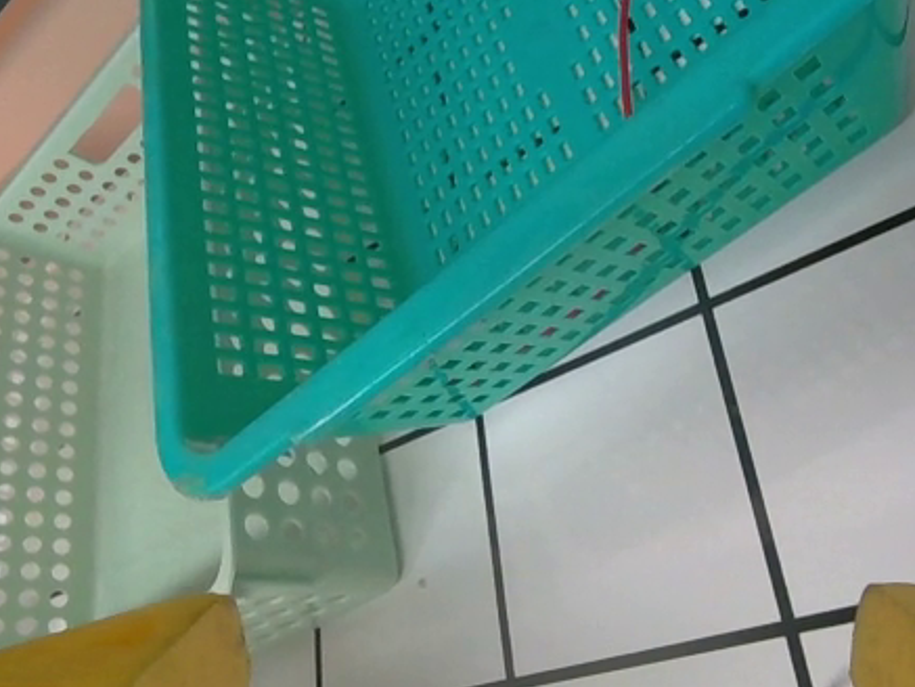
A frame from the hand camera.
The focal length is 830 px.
Input: How far forward of the tool tip is the teal basket at pixel (x=407, y=191), along the tool axis?
[A] 299 millimeters
[B] 191 millimeters
Output: [A] 299 millimeters
Input: If I wanted my jaws lined up with the teal basket at pixel (x=407, y=191), how far would I slide sideways?
[A] right 59 millimeters
[B] left 59 millimeters
Output: [B] left 59 millimeters
